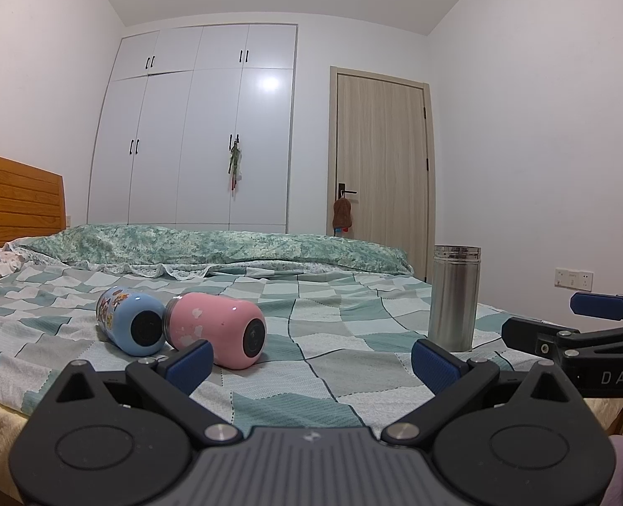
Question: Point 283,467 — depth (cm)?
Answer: 4.8

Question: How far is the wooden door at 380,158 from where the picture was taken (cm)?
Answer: 235.7

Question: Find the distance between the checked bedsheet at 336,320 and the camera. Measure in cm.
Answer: 54.4

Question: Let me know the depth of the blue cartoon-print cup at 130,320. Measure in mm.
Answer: 309

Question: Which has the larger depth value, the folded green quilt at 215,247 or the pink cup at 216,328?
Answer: folded green quilt

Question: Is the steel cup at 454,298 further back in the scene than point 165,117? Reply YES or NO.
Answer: NO

